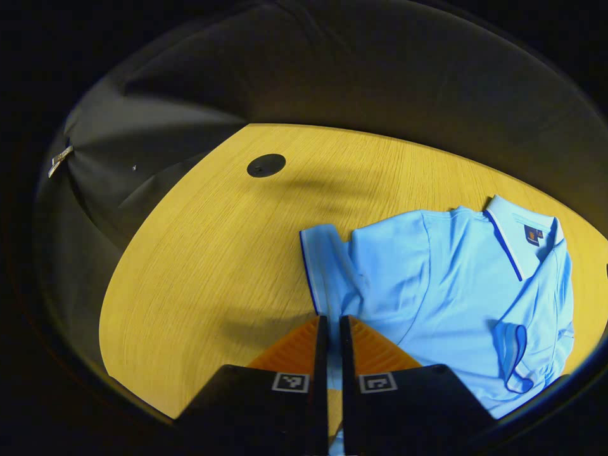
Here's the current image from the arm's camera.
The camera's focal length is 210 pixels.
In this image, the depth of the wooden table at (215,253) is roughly 197 millimetres.
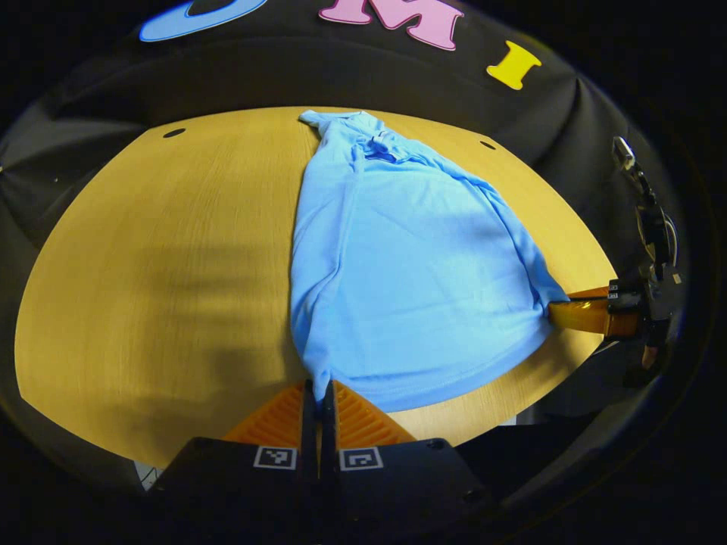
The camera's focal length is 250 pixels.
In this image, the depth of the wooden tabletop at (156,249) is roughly 167 millimetres.
